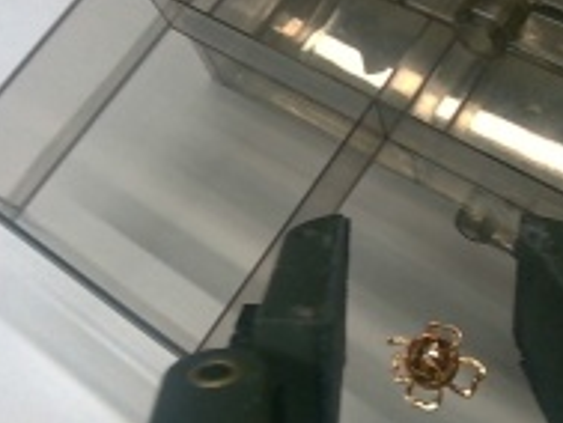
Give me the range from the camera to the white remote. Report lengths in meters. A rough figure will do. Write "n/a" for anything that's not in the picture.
n/a
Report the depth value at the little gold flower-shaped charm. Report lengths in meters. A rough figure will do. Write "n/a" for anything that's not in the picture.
0.12 m
